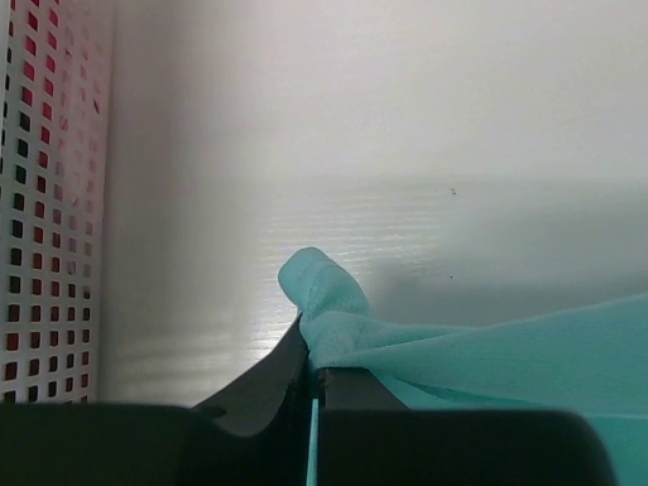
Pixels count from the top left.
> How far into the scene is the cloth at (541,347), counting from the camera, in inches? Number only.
5.9
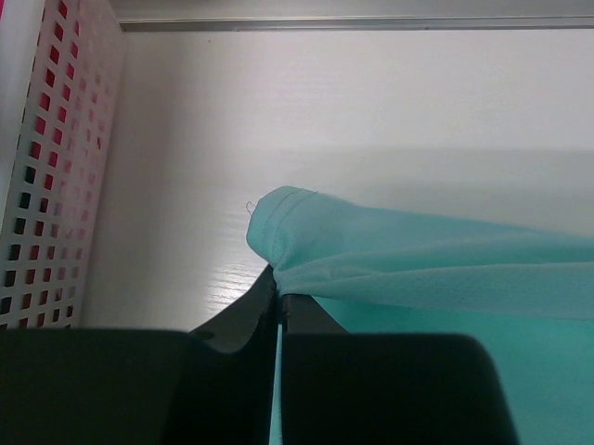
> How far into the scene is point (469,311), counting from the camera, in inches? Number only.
7.0
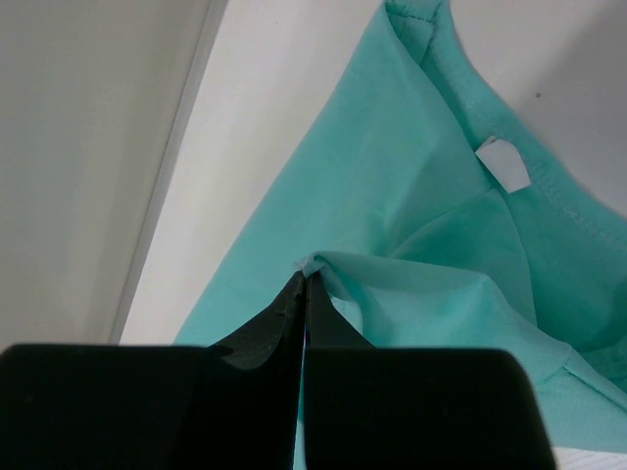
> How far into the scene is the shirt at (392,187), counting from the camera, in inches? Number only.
8.8
